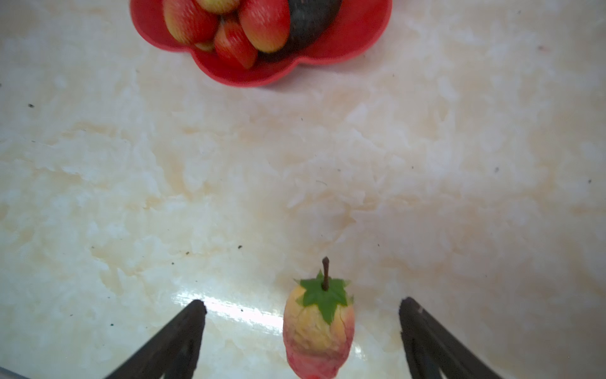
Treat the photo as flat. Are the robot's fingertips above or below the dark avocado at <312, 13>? below
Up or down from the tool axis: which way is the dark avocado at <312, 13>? up
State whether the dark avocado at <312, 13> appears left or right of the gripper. right
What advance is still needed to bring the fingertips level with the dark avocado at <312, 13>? 15.8 centimetres
